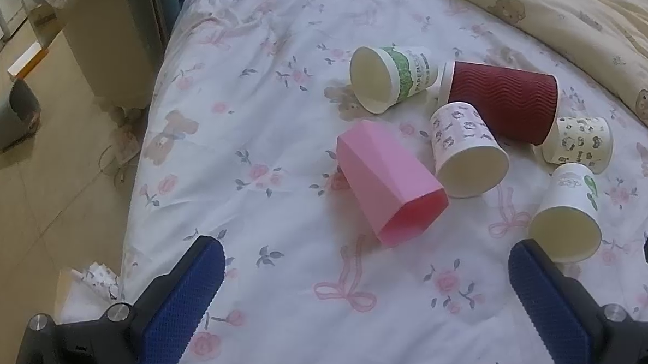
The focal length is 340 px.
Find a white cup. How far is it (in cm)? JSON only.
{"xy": [471, 160], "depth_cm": 27.7}
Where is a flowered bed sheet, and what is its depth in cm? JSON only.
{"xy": [404, 362], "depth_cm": 20.7}
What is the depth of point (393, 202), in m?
0.234
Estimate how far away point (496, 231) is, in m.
0.290
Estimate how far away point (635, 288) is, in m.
0.241
